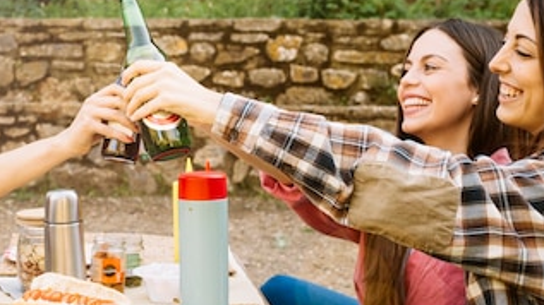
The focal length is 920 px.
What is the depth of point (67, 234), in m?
2.07
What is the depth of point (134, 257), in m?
2.43
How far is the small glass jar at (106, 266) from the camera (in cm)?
213.9
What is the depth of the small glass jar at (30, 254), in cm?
219.5
